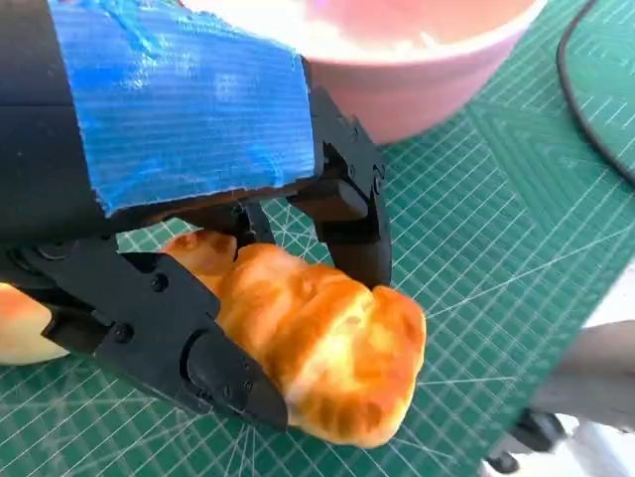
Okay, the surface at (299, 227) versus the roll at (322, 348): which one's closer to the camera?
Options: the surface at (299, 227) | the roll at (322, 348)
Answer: the roll at (322, 348)
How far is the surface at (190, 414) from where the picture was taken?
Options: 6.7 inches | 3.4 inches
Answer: 6.7 inches
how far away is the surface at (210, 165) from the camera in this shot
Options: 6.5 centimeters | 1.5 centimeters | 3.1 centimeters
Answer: 6.5 centimeters
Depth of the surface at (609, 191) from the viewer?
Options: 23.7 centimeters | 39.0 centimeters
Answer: 23.7 centimeters
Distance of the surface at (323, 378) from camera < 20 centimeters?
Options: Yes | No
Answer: Yes
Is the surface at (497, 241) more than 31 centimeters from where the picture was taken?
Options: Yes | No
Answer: No
